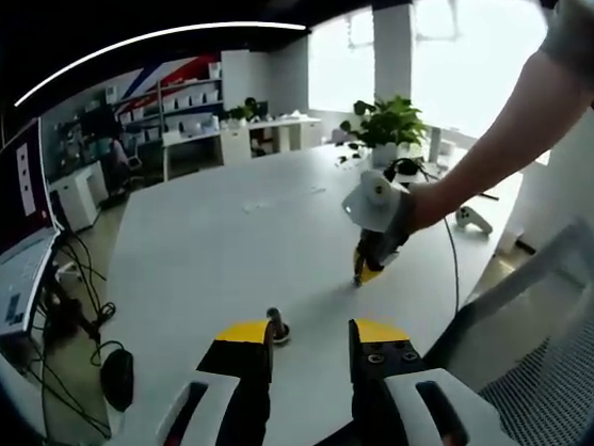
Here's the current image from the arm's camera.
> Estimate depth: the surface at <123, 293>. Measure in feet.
1.2
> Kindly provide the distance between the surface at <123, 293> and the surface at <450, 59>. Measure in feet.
11.0
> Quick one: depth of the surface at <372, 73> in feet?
9.4
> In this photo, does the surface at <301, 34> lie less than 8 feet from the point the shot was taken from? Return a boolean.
false
